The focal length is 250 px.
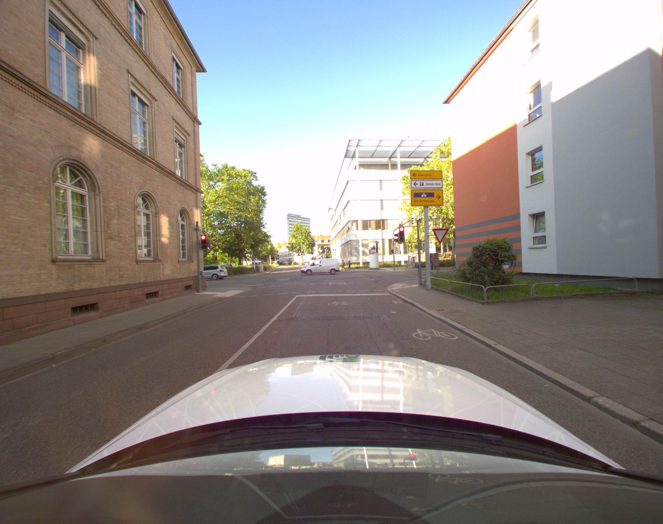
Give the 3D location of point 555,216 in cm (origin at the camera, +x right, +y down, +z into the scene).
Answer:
(895, -177, 1009)

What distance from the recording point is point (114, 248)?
8355mm

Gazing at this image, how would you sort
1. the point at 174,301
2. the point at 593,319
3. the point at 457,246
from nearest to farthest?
the point at 593,319 < the point at 174,301 < the point at 457,246

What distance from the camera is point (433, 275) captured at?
505 inches

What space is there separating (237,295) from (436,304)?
9.69 meters

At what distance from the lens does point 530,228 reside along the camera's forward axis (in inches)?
448

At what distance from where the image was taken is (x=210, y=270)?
1087 inches

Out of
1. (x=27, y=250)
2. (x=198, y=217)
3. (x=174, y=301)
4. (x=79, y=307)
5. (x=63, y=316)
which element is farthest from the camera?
(x=198, y=217)

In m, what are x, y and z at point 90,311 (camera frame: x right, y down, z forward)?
(-7.37, 1.50, 7.45)

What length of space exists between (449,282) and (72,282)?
12747 mm

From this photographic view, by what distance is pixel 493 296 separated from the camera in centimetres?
779

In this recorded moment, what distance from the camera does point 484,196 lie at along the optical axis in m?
14.2

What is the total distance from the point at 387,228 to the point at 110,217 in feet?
143

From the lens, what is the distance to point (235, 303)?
34.2 ft

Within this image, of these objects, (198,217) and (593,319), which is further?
(198,217)

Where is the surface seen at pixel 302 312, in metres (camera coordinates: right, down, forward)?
(-1.01, 1.56, 7.56)

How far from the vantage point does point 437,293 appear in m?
10.0

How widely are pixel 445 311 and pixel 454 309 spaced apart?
28 cm

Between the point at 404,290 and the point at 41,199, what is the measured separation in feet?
40.1

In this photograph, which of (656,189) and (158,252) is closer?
(656,189)

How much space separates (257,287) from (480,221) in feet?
47.2

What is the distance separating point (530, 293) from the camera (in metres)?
7.67

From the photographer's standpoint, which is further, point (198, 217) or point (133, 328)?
point (198, 217)
